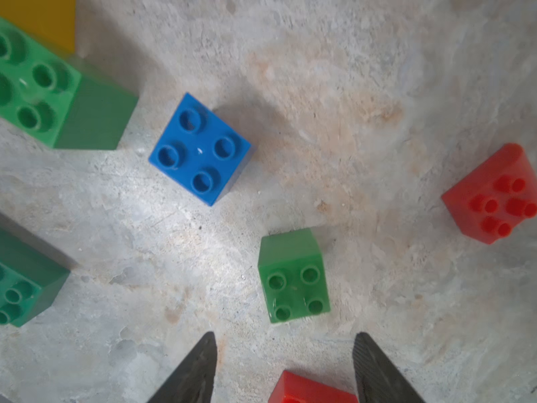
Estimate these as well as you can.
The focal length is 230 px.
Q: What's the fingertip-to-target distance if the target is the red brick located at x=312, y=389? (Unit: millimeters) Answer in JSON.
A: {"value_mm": 102}
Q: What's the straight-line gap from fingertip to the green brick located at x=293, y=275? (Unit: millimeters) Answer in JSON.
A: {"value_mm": 26}
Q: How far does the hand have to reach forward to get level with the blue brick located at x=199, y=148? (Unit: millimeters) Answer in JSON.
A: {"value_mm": 31}
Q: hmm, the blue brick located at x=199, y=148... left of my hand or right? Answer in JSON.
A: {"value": "left"}
